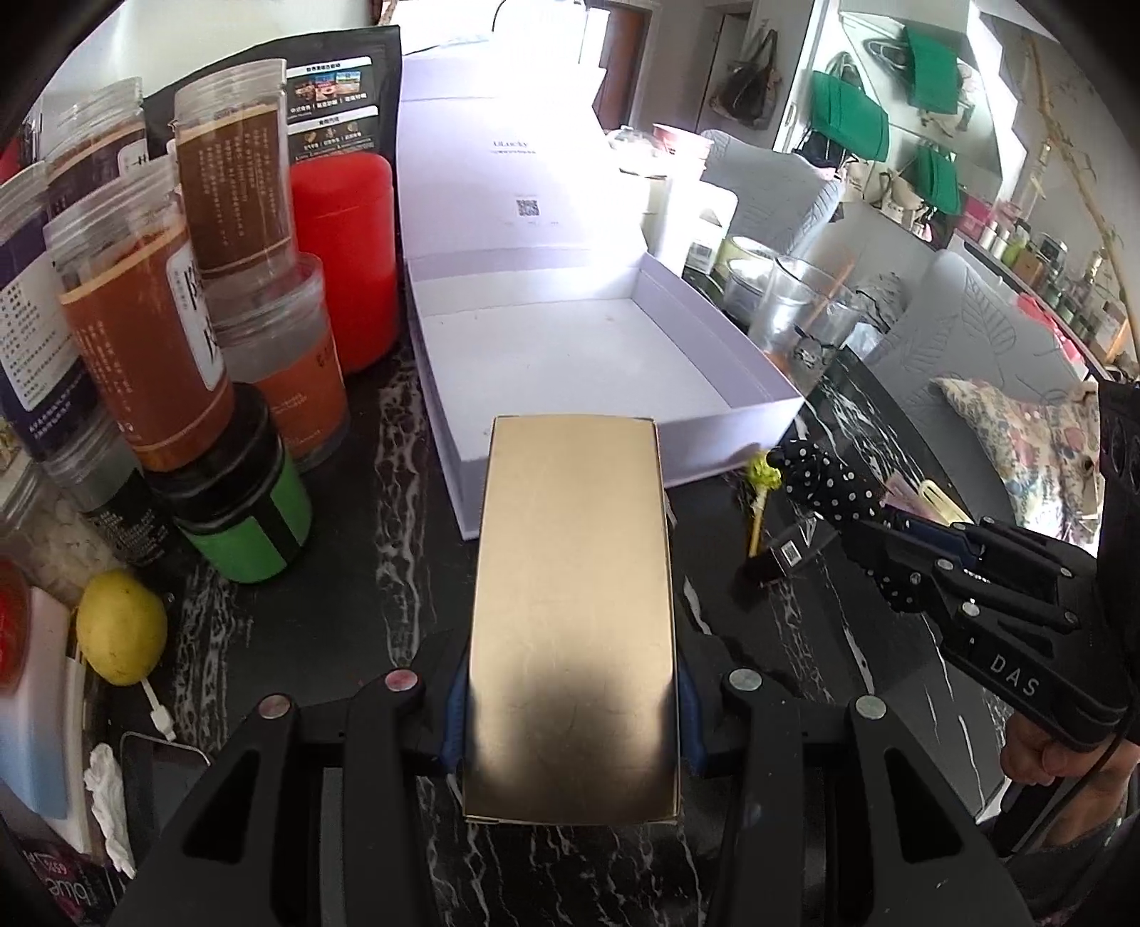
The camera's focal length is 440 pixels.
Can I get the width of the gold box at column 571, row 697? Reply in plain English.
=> Best guess: 4.4 centimetres.
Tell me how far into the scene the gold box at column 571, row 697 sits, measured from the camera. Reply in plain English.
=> 8.3 centimetres.
